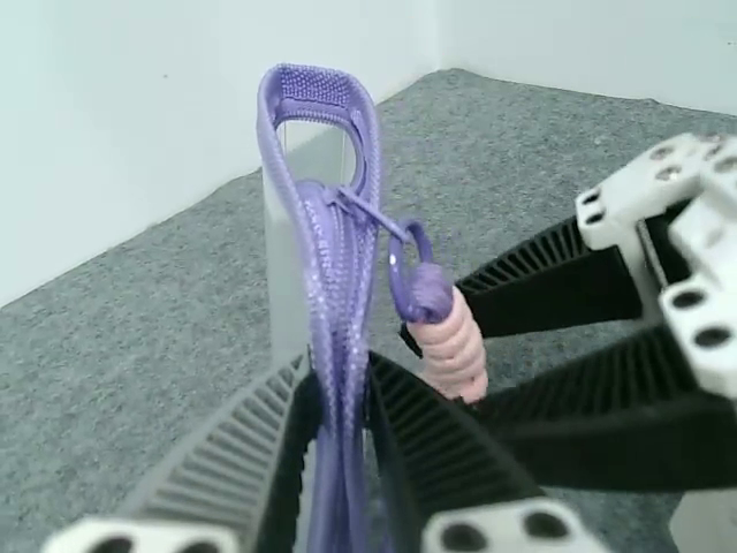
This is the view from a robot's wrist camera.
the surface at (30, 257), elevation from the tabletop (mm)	26
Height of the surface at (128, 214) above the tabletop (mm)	19
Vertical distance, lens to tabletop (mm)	271
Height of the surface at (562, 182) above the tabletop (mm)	0
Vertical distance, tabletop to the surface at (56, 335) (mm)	0
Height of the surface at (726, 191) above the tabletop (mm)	206
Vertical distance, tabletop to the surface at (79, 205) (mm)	48
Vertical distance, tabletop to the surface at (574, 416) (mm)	176
